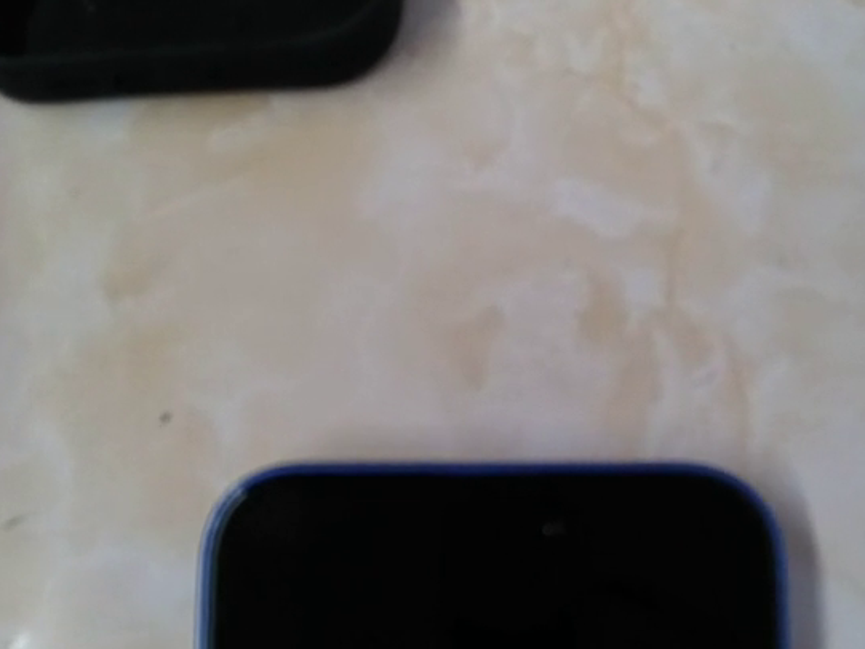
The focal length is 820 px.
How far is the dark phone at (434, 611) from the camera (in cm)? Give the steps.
Physical size ≈ 6.9 cm
Endpoints: (202, 611), (782, 611)
Size in the image = 782 − 202 = 580 px
Distance = focal length × physical size / size in the image = 820 × 6.9 / 580 = 9.8 cm
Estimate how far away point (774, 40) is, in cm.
12.5
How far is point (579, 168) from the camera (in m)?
0.119
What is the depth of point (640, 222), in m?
0.116
